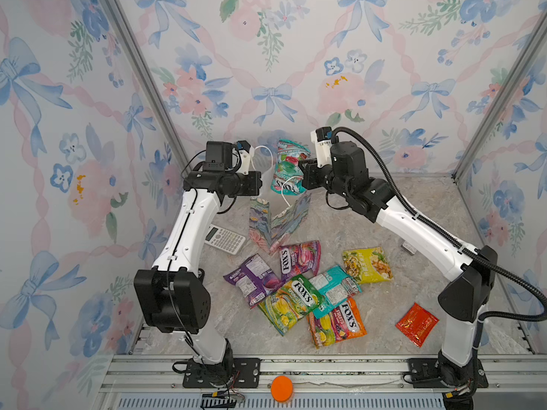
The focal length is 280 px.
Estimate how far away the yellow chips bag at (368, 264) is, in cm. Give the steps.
True size ≈ 15.1 cm
Edges: (346, 268), (389, 261)
Size in the image = √((389 - 346)² + (268 - 261)²) = 44 px
Distance from the camera = focal length · true size / size in the image = 280 · 15.1 / 44 = 96.1 cm
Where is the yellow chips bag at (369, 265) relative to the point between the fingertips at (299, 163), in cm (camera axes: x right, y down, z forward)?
23.0, 31.7, 18.0
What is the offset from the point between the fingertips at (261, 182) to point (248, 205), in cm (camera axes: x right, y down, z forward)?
-3.4, 6.9, -1.7
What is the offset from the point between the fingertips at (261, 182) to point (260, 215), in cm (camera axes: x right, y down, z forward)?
-0.7, 9.9, 1.8
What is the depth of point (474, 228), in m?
1.115
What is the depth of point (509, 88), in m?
0.924
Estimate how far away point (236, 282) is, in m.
0.888
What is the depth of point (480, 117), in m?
1.048
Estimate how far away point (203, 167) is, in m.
0.633
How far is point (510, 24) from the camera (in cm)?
81.4
